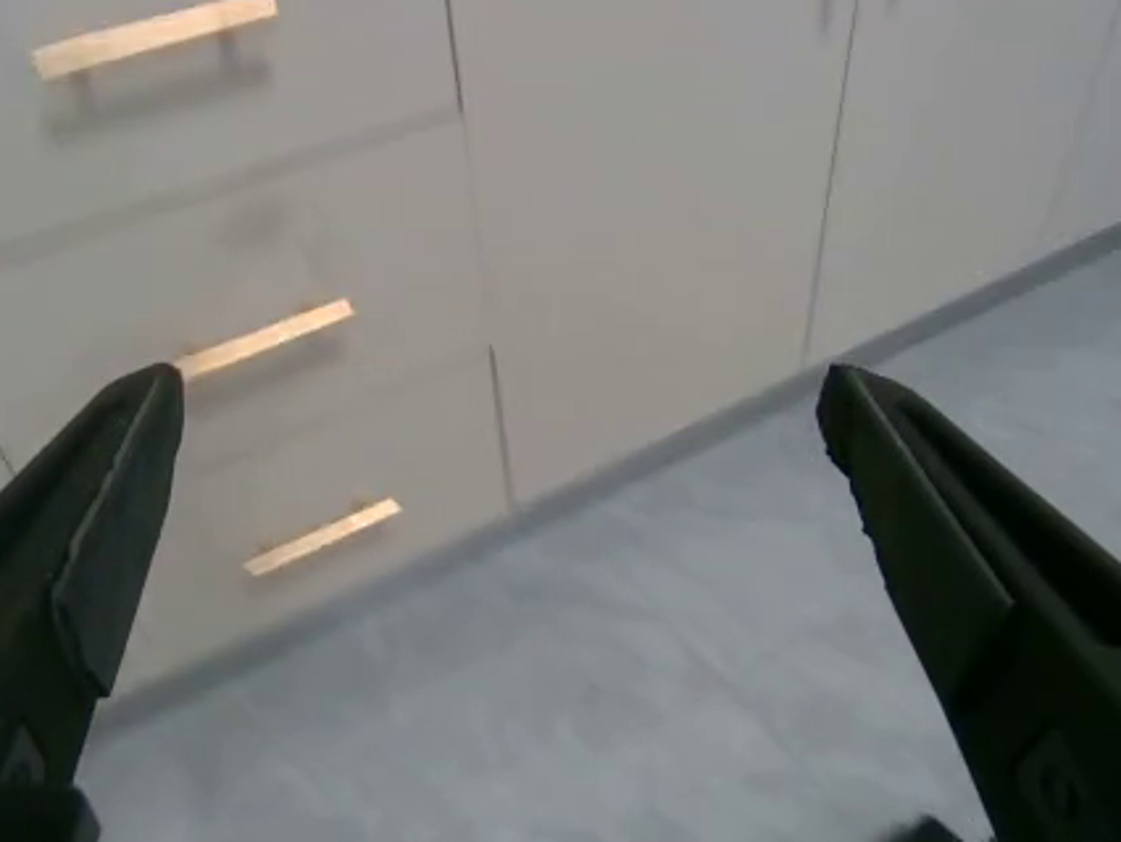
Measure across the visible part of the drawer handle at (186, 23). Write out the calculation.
Actual size: about 14.6 cm
Opposite edges: (38, 65), (273, 0)
Size in the image = sqrt((273 - 38)^2 + (65 - 0)^2) = 244 px
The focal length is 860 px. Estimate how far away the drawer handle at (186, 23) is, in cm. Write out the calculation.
Distance from the camera = focal length * actual size / size in the image = 860 * 14.6 / 244 = 51.5 cm
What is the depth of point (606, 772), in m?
0.76
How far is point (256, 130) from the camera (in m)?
0.58
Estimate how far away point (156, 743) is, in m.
0.81
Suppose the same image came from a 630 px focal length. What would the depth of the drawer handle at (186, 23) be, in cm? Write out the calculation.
Distance from the camera = focal length * actual size / size in the image = 630 * 14.6 / 244 = 37.7 cm
